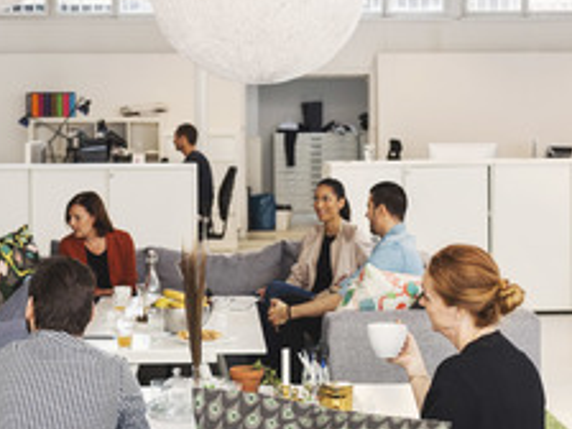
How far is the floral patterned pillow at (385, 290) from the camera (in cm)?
609.0
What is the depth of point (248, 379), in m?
4.449
